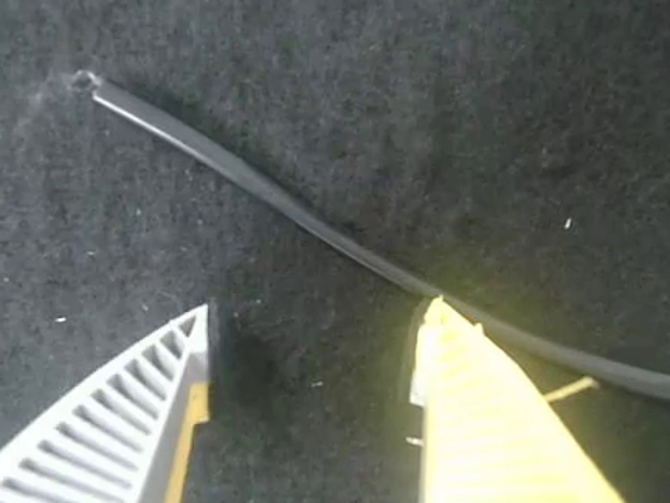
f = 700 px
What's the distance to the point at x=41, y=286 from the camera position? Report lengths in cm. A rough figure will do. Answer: 13
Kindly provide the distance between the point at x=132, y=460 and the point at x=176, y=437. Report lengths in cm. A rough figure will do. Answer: 1
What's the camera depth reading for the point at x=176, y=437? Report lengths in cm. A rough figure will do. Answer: 10
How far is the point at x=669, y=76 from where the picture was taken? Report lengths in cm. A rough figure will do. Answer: 13
